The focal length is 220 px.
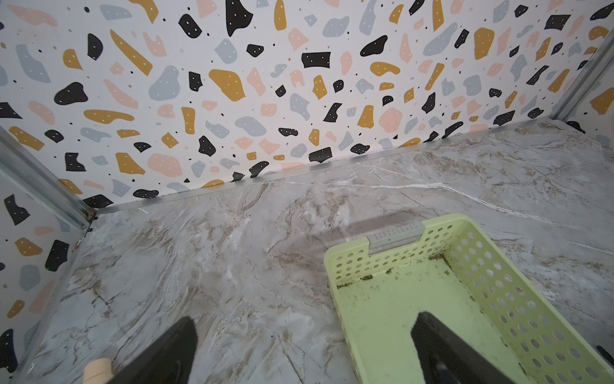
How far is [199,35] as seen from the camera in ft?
1.115

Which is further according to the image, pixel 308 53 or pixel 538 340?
pixel 308 53

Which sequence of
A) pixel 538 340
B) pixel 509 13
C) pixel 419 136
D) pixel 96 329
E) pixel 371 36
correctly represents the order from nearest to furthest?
1. pixel 538 340
2. pixel 96 329
3. pixel 371 36
4. pixel 509 13
5. pixel 419 136

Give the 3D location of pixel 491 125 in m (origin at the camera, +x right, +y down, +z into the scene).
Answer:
(0.493, -0.166, 0.610)

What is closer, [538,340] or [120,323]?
[538,340]

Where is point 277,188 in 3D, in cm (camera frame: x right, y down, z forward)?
(-6.3, -0.6, 47.9)

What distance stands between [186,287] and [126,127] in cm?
28.2

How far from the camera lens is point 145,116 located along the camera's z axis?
0.391m

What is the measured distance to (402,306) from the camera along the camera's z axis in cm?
31.0

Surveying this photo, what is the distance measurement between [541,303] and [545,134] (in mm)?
519

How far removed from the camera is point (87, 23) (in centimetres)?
30.1

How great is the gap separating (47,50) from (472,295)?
66.4 centimetres

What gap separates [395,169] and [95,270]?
23.37 inches

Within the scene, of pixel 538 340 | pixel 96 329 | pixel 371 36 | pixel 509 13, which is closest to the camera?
pixel 538 340

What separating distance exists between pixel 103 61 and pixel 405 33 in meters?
0.488

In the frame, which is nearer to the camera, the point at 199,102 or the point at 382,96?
the point at 199,102

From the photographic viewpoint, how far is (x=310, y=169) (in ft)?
1.727

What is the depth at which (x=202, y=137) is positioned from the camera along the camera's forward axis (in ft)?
1.451

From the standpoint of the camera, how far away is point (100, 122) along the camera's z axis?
1.243 ft

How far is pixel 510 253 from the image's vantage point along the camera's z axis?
35.7 centimetres

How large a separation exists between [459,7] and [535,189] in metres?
0.347

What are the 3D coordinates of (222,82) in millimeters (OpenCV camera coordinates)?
(-145, -174, 389)

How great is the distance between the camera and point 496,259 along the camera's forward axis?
0.273 meters
